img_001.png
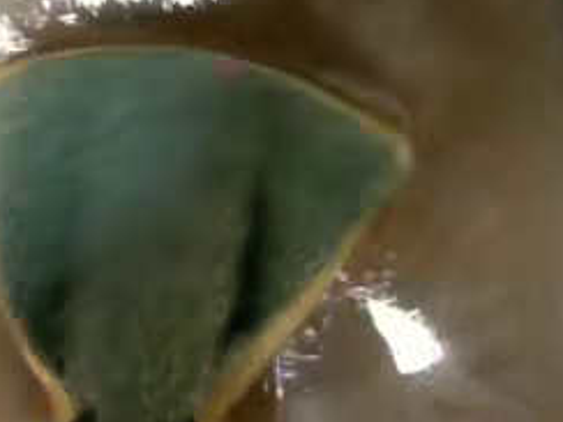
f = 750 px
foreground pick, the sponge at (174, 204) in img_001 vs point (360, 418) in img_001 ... The sponge at (174, 204) in img_001.
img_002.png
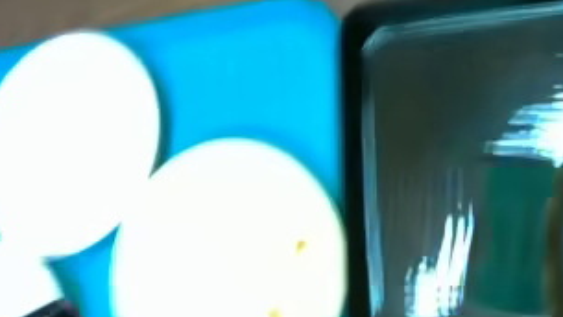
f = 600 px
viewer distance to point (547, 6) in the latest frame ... 15.1 inches.
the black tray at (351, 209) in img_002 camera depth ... 16.8 inches.
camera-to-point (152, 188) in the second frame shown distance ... 19.4 inches.
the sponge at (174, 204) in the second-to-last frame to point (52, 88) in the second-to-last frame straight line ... 0.9 inches.
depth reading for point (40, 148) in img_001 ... 3.8 inches.
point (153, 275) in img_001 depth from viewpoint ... 3.7 inches.
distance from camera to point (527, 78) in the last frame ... 15.2 inches.
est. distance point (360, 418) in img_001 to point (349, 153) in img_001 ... 1.8 inches.
